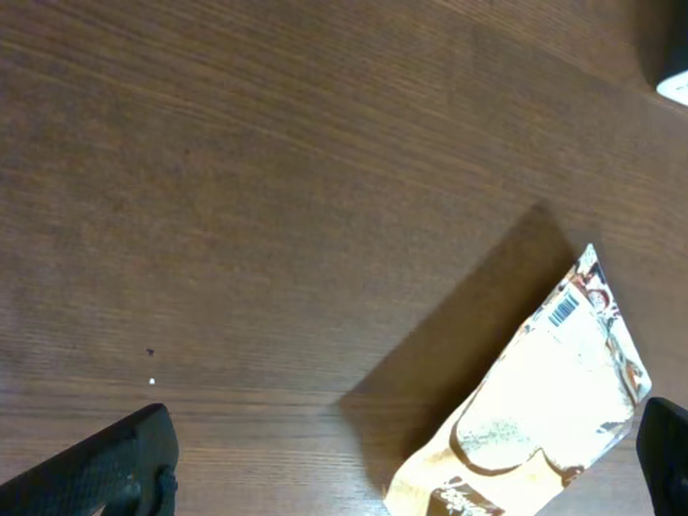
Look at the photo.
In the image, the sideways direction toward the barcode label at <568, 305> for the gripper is right.
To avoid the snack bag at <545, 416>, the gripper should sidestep left.
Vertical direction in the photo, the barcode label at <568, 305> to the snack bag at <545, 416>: down.
